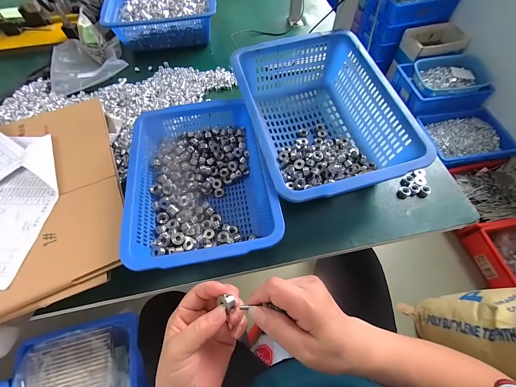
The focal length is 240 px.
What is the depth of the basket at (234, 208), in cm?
43.8
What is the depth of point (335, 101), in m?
0.426
